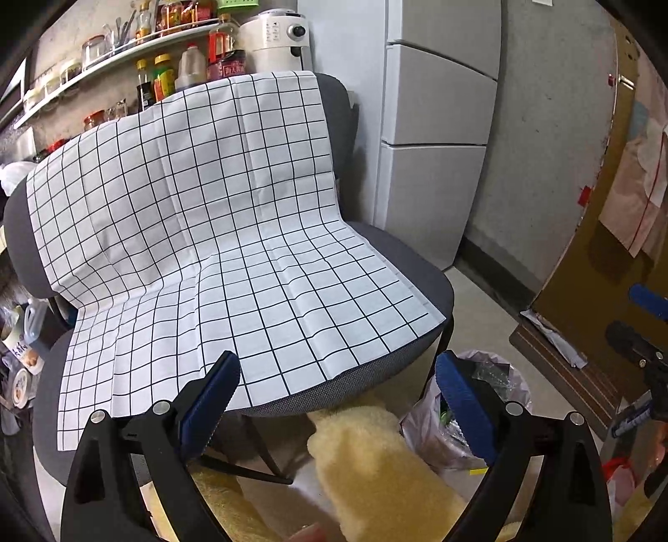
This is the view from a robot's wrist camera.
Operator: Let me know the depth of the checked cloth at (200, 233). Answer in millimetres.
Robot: It's roughly 462 mm from the lens.
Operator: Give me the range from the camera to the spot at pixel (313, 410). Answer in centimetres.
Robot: 28.6 cm or so.
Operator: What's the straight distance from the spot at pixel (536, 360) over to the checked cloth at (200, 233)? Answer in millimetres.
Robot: Looks like 1189 mm.
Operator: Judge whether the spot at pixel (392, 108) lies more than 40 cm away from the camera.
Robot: Yes
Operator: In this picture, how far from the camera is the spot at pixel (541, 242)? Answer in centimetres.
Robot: Roughly 76.3 cm.
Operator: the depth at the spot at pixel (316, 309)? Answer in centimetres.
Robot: The depth is 37.3 cm.
